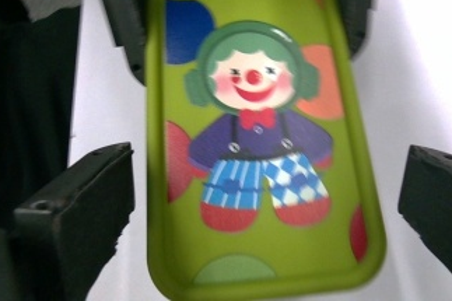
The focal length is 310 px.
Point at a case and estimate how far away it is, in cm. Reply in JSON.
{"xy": [262, 252], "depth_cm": 9.6}
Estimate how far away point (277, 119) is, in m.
0.11
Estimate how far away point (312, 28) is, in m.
0.12
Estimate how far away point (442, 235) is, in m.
0.07
